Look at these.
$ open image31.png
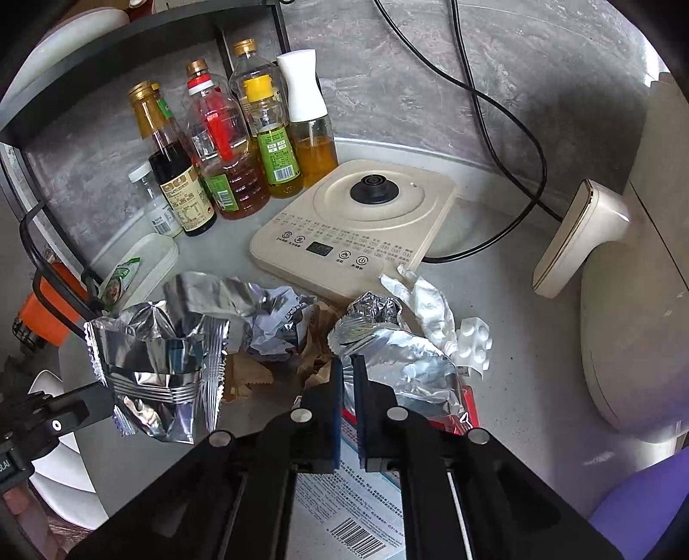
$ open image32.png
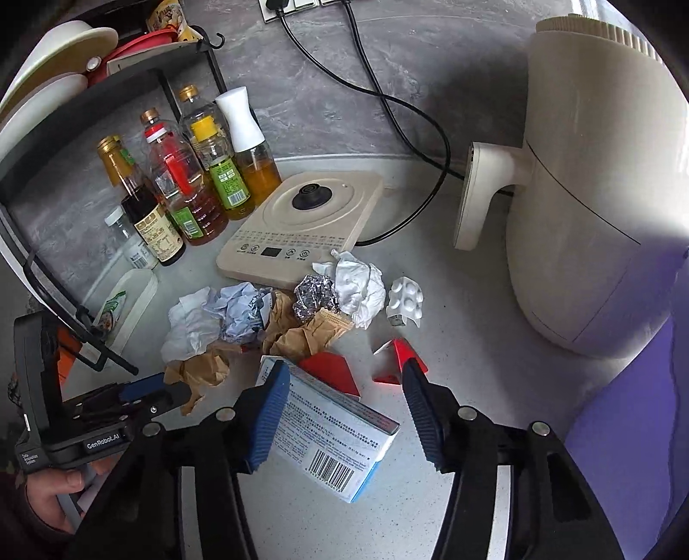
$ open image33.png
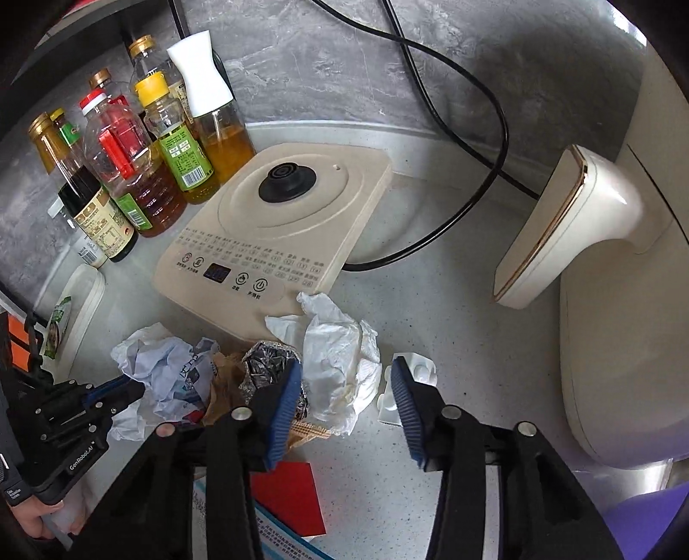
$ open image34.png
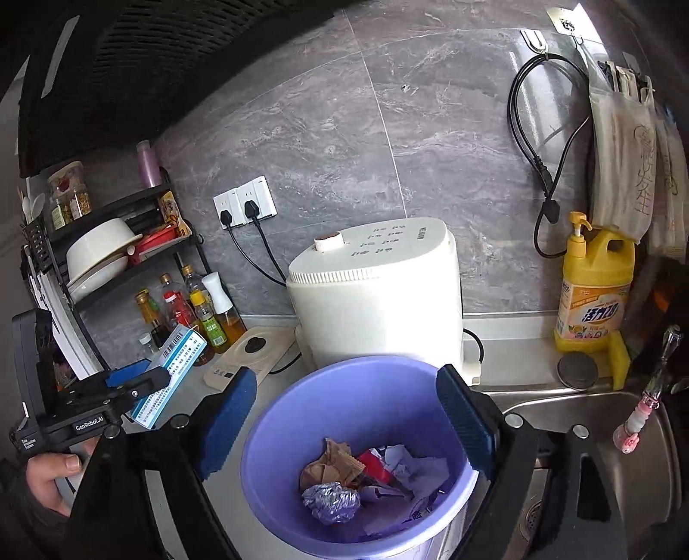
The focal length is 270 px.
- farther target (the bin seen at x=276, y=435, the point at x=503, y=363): The point at x=503, y=363
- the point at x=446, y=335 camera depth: 267 mm
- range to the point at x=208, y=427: 74 mm
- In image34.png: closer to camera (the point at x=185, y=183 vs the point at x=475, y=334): The point at x=475, y=334
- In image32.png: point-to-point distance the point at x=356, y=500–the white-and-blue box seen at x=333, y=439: 61 mm
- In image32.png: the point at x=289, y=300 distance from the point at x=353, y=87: 283 mm
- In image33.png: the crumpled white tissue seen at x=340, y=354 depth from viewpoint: 136 mm
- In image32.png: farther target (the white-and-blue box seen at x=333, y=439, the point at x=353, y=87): The point at x=353, y=87
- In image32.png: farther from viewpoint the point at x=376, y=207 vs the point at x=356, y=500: The point at x=376, y=207
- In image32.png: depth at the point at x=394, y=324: 235 mm
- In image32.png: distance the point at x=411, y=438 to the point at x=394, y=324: 102 mm
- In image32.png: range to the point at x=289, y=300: 248 mm
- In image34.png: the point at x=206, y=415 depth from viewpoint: 79 mm
